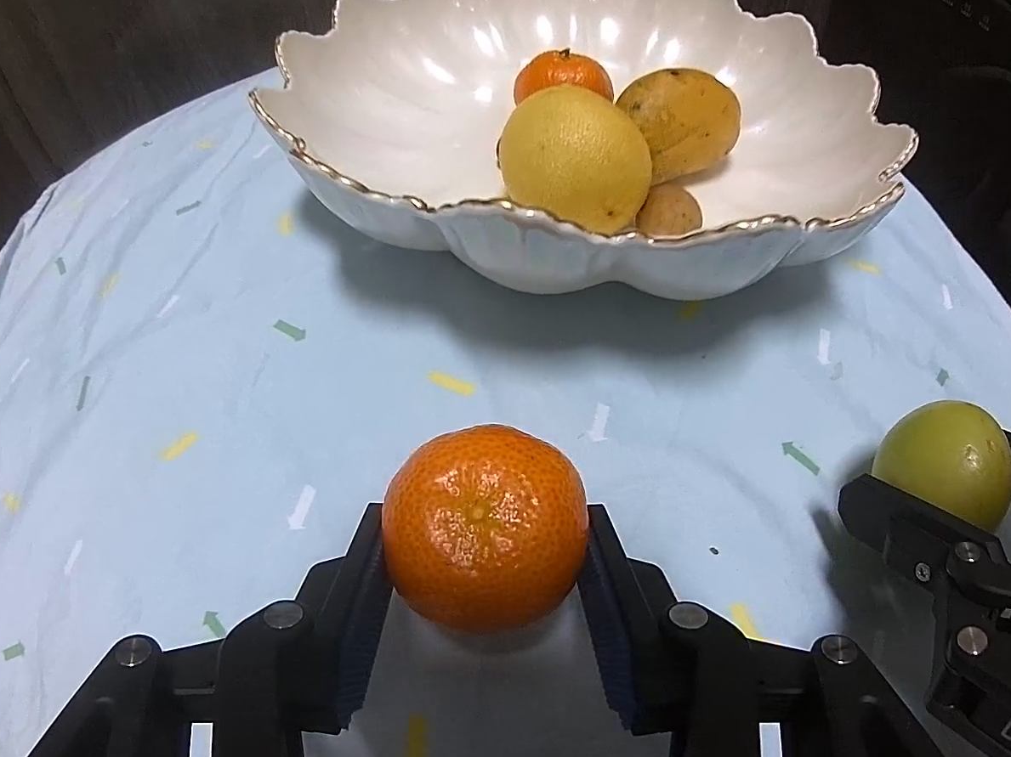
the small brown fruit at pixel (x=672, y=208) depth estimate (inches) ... 7
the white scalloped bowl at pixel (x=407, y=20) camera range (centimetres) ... 24
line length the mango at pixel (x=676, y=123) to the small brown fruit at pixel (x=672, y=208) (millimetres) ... 46
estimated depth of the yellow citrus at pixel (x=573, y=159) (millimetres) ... 156
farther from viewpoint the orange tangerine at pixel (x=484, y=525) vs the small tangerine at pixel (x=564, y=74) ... small tangerine
